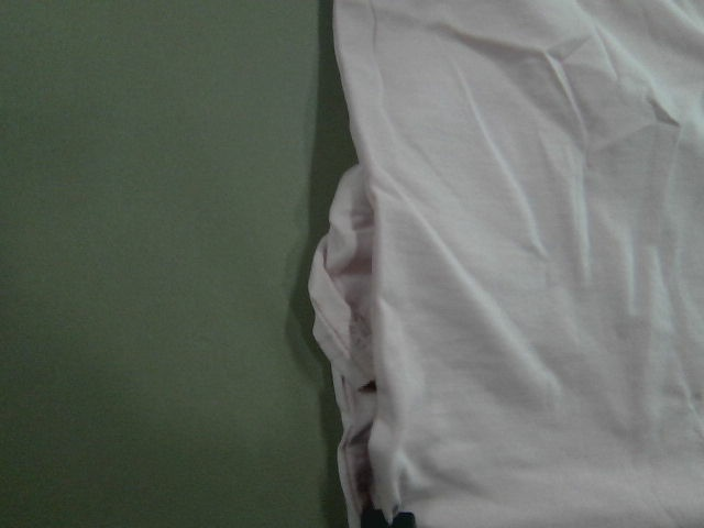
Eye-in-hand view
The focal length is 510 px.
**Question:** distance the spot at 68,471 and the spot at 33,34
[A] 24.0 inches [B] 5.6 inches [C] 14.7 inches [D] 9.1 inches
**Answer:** B

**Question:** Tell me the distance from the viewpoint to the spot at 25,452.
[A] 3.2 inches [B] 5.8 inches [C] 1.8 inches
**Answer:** B

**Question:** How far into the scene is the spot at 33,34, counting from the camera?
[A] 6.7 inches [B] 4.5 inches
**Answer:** A

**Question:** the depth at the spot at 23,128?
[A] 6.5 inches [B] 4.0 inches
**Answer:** A

